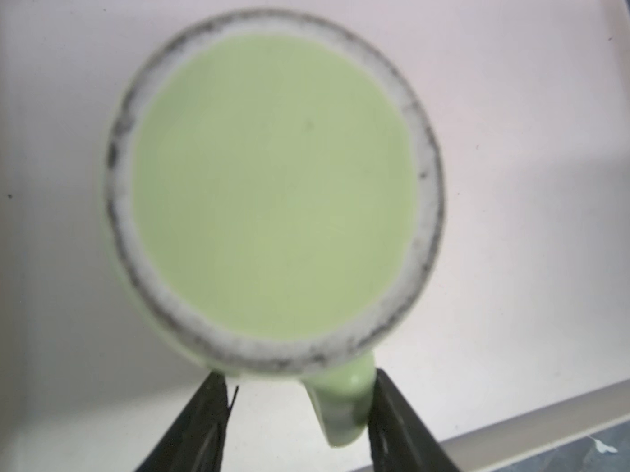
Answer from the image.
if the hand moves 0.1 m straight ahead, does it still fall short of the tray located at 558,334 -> No
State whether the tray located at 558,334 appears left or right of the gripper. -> Confirmed: right.
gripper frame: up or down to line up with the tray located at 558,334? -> You'd move down.
